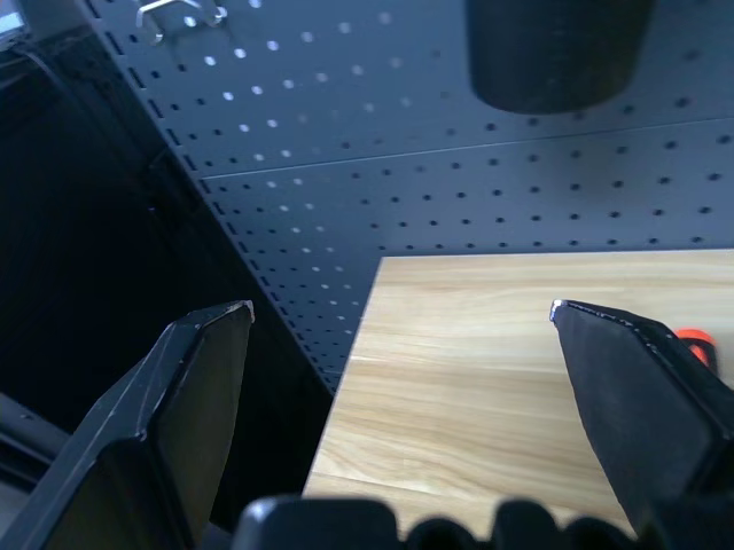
Give me the depth of pixel (303, 229).
A. 21.7 centimetres B. 41.0 centimetres
=> B
Need depth of pixel (327, 471) from the camera.
A. 16.1 centimetres B. 48.3 centimetres C. 27.8 centimetres D. 9.3 centimetres
=> C
How far is pixel (731, 234) from me, looking through this camera?
A. 8.5 centimetres B. 28.2 centimetres C. 12.7 centimetres D. 18.9 centimetres
=> B
What depth would a depth sensor at the camera report for pixel (716, 249)?
A. 57.8 centimetres B. 29.2 centimetres C. 114.6 centimetres D. 14.7 centimetres
=> B
How much farther away does pixel (381, 222) sit than pixel (383, 471)?
A. 10.5 centimetres B. 16.2 centimetres
=> A
Could you estimate how far pixel (461, 430) is from the camera?
A. 51.8 centimetres B. 26.6 centimetres
=> B
how far is pixel (383, 471) from pixel (327, 471) in real life
A. 1.8 centimetres B. 3.7 centimetres C. 7.8 centimetres
=> B
